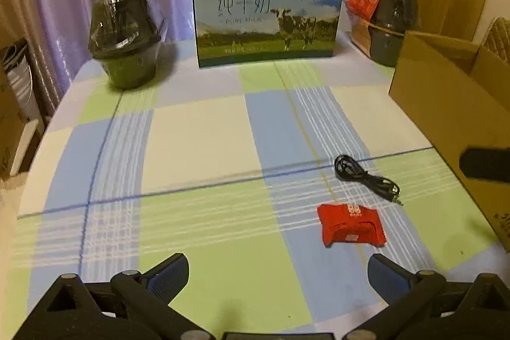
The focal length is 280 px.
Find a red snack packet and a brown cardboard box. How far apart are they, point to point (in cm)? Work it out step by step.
Red snack packet: pixel (348, 222), depth ≈ 27.1 cm
Brown cardboard box: pixel (460, 94), depth ≈ 30.5 cm
Offset in the image plane ≈ 23.3 cm
Depth offset = 30.5 - 27.1 = 3.4 cm
Total distance = √(offset in the image plane² + depth offset²) = √(23.3² + 3.4²) = 23.5 cm
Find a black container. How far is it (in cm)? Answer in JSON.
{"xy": [129, 25], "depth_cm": 34.4}
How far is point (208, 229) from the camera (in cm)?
28.4
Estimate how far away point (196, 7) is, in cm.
39.4
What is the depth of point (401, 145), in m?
0.385
